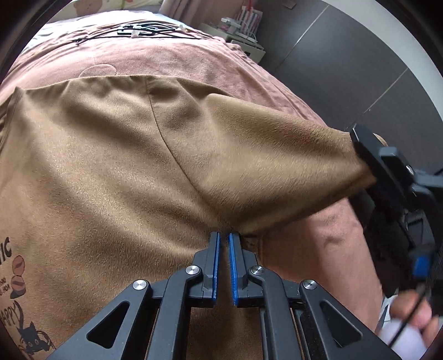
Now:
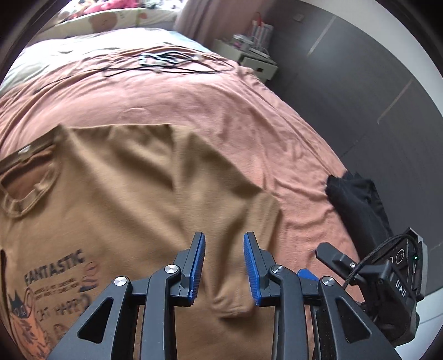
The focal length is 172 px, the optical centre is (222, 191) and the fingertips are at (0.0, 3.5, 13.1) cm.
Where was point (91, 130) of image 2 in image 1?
[45, 89]
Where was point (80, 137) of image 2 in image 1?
[33, 98]
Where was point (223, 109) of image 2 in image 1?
[205, 66]
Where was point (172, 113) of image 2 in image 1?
[143, 67]
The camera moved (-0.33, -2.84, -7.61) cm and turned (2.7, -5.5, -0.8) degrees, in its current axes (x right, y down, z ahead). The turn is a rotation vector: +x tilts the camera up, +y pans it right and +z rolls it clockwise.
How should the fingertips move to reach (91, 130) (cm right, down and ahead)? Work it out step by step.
In image 1: (45, 89)
Lens distortion: too large to triangulate
Depth by eye ≈ 18.7 cm
Right of the camera ≈ -19.6 cm
Down from the camera ≈ -9.1 cm
From the fingertips = (right, down, depth) − fingertips = (-19.6, -9.1, 18.7) − (0.0, 3.5, 13.1) = (-19.6, -12.6, 5.6) cm
Is that point where the fingertips would close? no
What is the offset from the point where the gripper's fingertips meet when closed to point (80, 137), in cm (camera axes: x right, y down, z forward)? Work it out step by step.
In image 1: (33, 98)
Lens distortion: too large to triangulate
Depth by eye ≈ 17.5 cm
Right of the camera ≈ -20.6 cm
Down from the camera ≈ -7.9 cm
From the fingertips = (right, down, depth) − fingertips = (-20.6, -7.9, 17.5) − (0.0, 3.5, 13.1) = (-20.6, -11.4, 4.4) cm
Is that point where the fingertips would close? no
